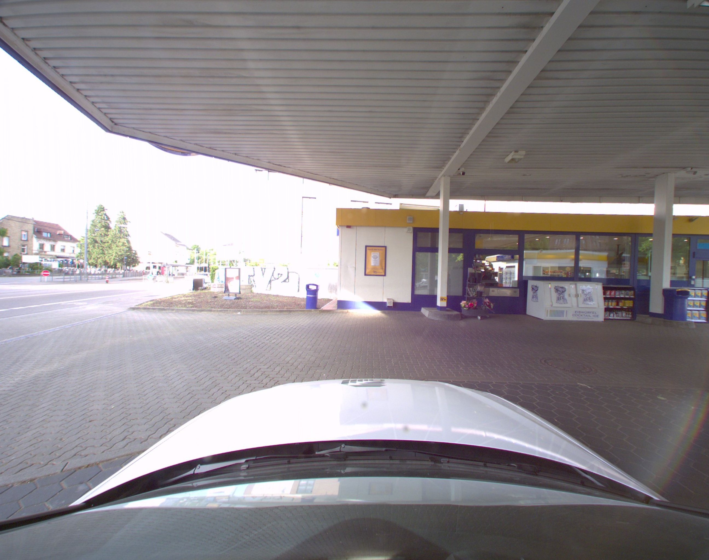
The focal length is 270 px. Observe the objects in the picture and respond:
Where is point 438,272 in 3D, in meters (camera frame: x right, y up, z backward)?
(2.61, 0.21, -8.83)

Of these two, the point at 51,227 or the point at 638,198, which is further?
the point at 51,227

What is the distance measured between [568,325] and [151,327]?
11917mm

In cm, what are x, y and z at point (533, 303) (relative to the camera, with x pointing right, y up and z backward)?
(575, -81, -876)

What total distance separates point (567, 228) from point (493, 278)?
3443 millimetres

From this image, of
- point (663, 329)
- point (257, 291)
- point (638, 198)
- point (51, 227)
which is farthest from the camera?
point (51, 227)

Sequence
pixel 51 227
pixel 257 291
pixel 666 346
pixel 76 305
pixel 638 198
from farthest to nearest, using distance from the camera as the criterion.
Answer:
pixel 51 227
pixel 257 291
pixel 76 305
pixel 638 198
pixel 666 346

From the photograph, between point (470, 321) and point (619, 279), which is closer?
point (470, 321)

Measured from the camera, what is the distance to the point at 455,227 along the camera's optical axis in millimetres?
9170

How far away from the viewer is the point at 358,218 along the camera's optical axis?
9274 millimetres

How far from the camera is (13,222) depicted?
58.0 metres

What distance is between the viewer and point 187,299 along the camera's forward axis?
42.4 feet

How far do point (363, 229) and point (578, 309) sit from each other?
7219 mm

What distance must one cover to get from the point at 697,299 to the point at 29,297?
99.4ft

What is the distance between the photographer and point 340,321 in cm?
769

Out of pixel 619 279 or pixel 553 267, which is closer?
pixel 619 279

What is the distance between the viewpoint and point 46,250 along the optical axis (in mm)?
64446

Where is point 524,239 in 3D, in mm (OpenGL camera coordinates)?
(6801, 1595, -10945)

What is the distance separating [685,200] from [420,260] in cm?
1101

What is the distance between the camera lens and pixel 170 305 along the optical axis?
1112 cm

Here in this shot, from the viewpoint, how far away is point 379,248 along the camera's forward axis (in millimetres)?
9328

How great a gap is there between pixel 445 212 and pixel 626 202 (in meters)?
8.16

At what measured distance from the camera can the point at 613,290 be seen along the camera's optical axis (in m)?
8.60
